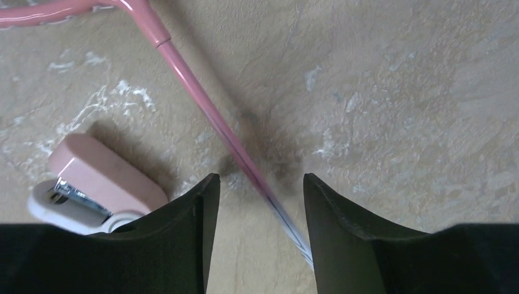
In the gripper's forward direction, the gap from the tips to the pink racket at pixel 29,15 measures 4.2 cm.
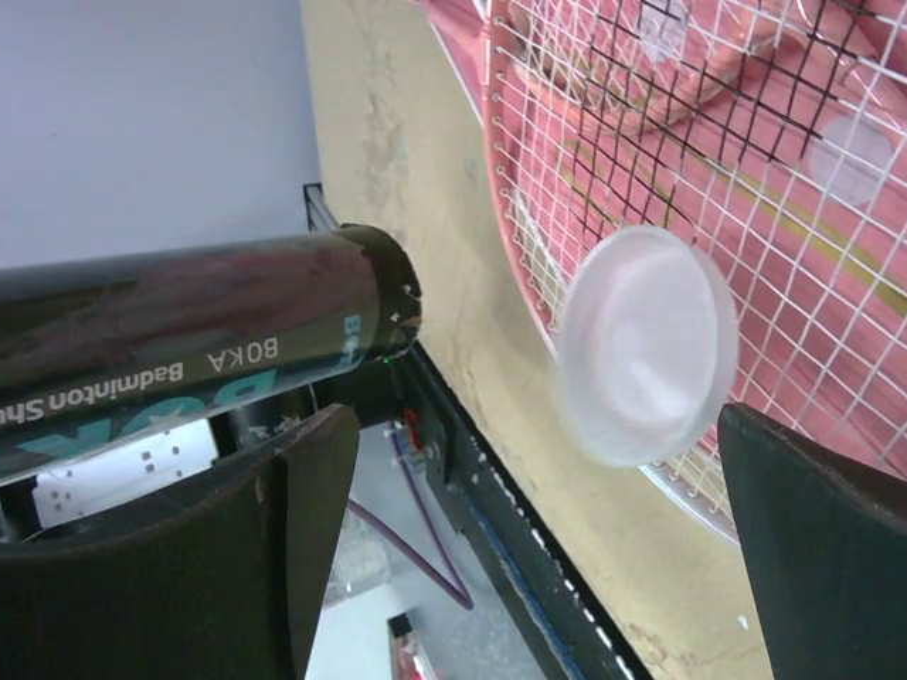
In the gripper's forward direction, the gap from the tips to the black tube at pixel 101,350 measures 3.5 cm.
